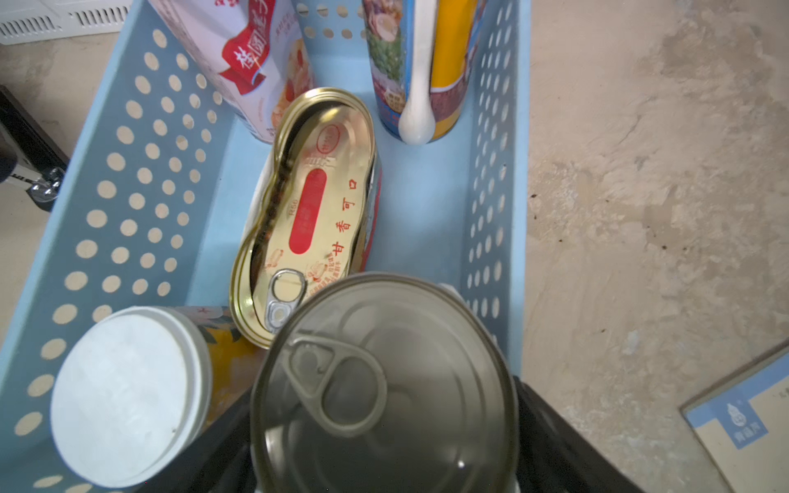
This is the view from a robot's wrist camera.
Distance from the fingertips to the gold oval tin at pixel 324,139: 146 mm.
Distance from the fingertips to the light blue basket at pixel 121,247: 170 mm.
